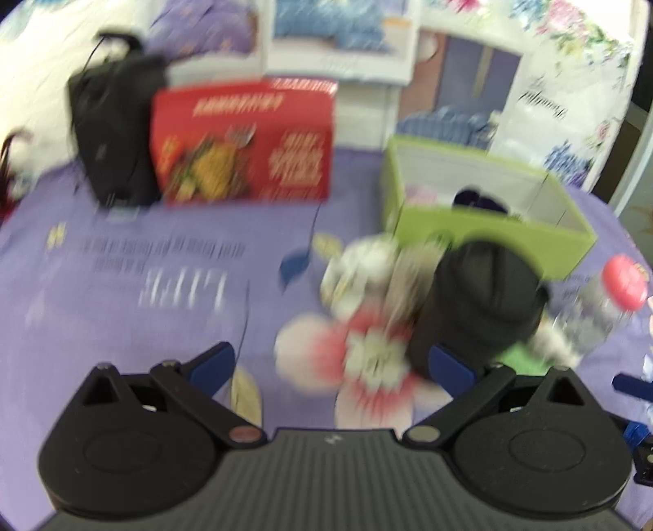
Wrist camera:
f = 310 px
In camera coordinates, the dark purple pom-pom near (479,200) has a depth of 36.9 cm.
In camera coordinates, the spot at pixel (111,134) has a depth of 27.5 cm.
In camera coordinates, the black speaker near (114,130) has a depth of 27.3 cm.
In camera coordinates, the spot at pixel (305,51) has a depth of 34.0 cm.
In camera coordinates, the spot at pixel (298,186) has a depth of 38.0 cm.
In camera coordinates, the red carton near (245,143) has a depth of 32.8 cm.
